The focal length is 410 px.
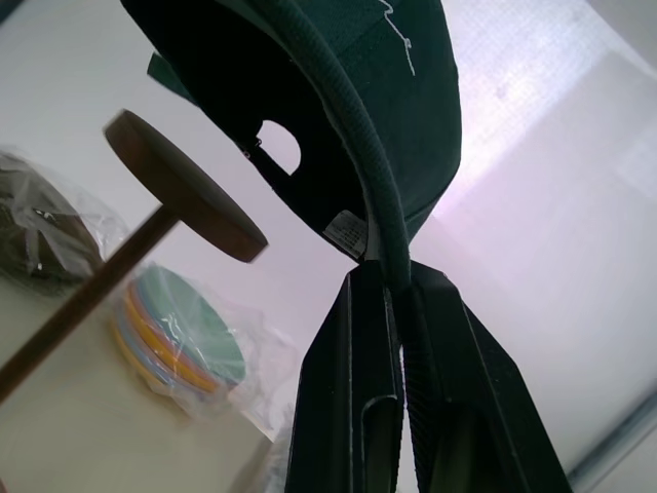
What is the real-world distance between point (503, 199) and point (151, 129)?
613 mm

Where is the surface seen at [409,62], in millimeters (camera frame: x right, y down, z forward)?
(27, -57, 125)

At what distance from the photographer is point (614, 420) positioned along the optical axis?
706 millimetres

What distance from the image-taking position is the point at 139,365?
44.1 centimetres

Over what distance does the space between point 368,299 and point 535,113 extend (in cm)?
71.9

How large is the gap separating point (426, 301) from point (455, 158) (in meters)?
0.094

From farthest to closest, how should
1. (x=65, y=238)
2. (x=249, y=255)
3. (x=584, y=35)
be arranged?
(x=584, y=35), (x=65, y=238), (x=249, y=255)

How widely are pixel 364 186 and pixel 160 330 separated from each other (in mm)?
425

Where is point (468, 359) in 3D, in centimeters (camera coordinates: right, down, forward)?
(2.3, 1.8, 6.4)

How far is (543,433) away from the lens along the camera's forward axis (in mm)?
60

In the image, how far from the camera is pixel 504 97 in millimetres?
664

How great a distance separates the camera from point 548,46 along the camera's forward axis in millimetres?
653

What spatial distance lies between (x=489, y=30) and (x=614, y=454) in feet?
2.430

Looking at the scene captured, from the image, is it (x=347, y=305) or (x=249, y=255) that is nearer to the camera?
(x=347, y=305)

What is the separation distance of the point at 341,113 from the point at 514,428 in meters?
0.059

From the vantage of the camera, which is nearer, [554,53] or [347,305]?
[347,305]

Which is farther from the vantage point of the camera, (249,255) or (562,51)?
(562,51)

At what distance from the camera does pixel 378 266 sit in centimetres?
8.7

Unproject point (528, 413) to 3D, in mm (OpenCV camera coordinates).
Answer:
(31, 26, 61)

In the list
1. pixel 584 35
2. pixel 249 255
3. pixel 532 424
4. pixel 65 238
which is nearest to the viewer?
pixel 532 424

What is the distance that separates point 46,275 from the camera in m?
0.429

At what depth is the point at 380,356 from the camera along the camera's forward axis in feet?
0.214

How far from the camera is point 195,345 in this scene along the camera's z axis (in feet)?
1.546
